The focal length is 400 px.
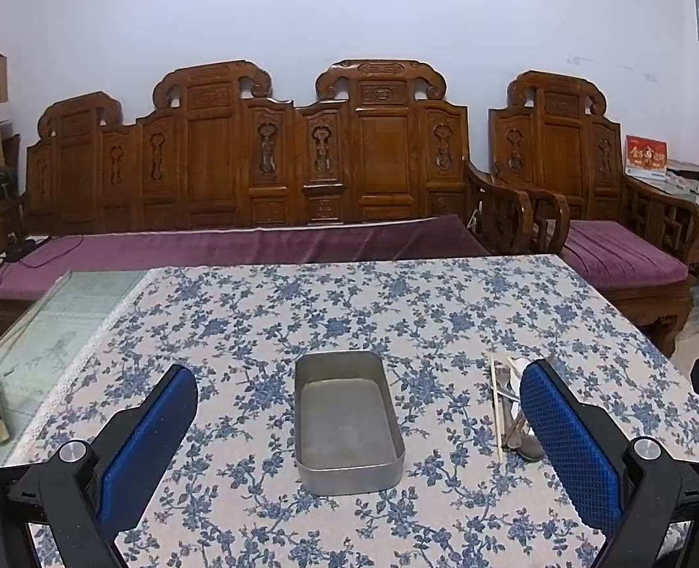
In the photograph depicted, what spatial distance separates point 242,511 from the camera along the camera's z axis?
39.2cm

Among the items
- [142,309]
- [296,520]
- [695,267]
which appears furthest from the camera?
[695,267]

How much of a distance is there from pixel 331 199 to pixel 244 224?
0.37 m

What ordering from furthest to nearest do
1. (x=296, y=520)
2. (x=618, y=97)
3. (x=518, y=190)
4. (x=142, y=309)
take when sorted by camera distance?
(x=618, y=97) > (x=518, y=190) > (x=142, y=309) > (x=296, y=520)

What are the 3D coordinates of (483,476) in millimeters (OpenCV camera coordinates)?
(160, 238, 427)

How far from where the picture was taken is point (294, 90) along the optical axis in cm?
146.9

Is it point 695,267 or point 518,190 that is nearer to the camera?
point 518,190

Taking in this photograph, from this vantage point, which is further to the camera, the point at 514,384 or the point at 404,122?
the point at 404,122

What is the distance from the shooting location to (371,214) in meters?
1.57

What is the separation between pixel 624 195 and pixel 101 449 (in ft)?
6.57

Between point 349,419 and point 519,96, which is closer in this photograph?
point 349,419

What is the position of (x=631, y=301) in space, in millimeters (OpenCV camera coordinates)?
(945, 79, 1100)

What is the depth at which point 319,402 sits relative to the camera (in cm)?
55.5

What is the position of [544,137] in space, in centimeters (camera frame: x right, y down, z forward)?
(84.8, -62.3, 149.9)

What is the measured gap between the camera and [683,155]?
1494 millimetres

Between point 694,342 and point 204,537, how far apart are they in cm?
199.2

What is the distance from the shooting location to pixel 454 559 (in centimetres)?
33.2

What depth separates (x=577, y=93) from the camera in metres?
1.43

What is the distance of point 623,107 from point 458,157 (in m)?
0.94

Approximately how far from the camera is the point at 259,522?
379 mm

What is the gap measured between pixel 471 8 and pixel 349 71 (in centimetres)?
60.5

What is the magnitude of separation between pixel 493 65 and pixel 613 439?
174.1 centimetres

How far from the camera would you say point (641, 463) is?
62 mm
